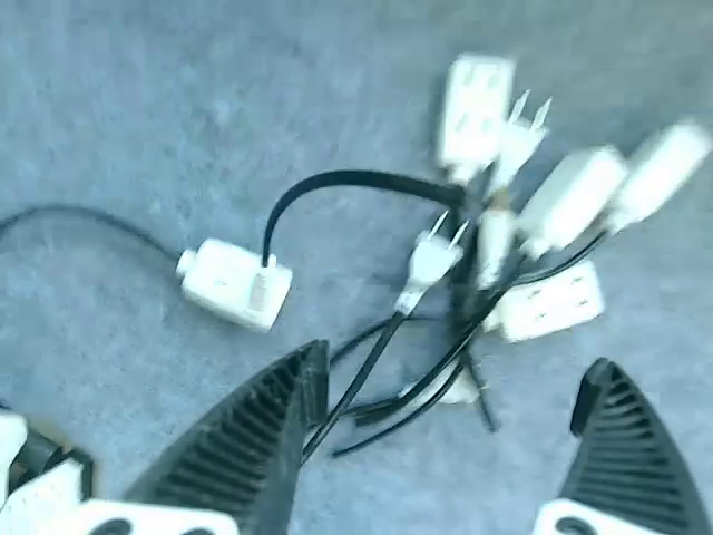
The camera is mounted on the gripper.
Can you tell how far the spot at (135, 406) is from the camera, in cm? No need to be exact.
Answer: 28
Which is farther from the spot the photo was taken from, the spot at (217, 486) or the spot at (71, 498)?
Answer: spot at (71, 498)
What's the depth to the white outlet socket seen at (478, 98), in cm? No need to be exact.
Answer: 24
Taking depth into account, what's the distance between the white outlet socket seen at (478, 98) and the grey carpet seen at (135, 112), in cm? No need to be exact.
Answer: 17
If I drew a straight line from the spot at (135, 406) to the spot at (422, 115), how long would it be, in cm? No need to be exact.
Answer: 22
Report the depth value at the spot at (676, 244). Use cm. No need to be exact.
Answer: 27
